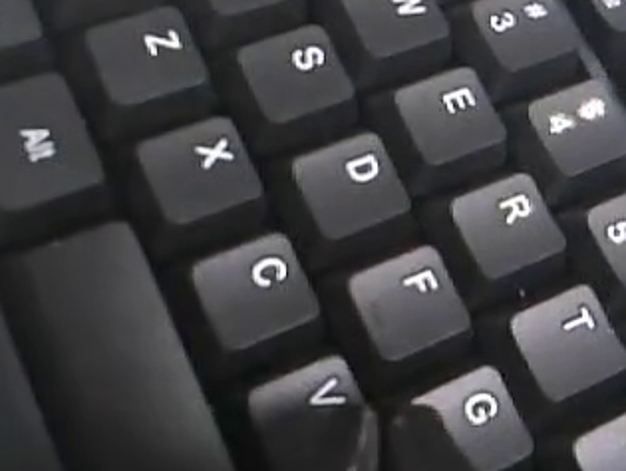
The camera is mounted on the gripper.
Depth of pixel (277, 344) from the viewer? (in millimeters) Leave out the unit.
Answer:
132
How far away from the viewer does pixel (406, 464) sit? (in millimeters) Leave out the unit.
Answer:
98
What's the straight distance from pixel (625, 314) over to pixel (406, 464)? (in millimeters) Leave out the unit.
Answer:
59
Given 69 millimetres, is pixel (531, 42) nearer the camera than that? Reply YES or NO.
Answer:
NO
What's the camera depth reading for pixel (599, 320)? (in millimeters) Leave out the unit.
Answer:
139
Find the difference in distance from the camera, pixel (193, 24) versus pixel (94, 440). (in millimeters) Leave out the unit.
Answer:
23
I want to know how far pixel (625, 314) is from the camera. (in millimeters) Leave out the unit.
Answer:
143
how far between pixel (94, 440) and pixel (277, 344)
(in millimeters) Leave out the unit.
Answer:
26
